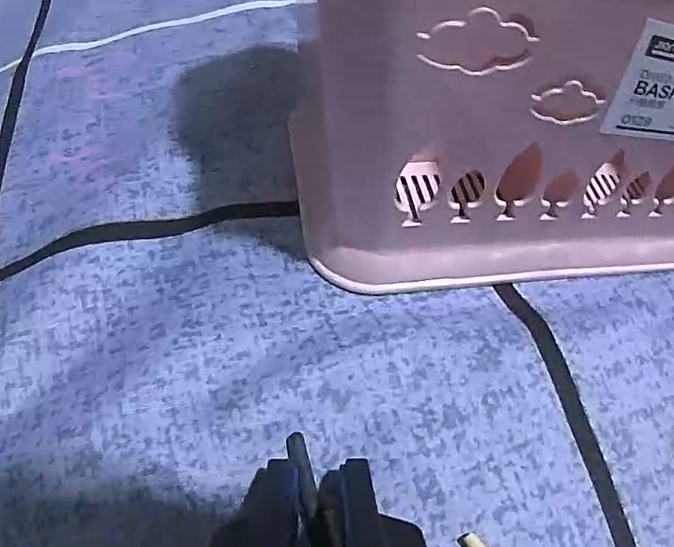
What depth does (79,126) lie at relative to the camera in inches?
7.88

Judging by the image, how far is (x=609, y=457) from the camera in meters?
0.126

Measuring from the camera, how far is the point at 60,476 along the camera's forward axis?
11.4 centimetres

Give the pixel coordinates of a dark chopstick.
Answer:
[301, 470]

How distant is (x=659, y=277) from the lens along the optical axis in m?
0.164

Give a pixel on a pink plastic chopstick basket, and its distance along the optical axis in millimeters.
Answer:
(515, 68), 107 millimeters

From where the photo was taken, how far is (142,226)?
0.545 feet

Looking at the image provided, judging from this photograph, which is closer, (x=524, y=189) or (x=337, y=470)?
(x=337, y=470)

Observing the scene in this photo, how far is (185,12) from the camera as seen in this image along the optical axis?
265mm

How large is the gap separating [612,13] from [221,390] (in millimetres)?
127

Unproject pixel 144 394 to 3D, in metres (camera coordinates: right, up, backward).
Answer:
(-0.049, -0.030, -0.130)

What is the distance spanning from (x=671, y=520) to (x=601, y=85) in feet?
0.367

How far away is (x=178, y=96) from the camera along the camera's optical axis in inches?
8.35

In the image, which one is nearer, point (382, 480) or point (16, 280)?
point (382, 480)

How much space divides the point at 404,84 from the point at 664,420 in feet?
0.377

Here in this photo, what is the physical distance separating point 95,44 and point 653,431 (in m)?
0.292

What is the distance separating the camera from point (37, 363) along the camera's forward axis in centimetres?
13.3

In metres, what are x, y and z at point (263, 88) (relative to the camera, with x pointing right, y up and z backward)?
(-0.029, 0.077, -0.216)

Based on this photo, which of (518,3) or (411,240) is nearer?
(518,3)
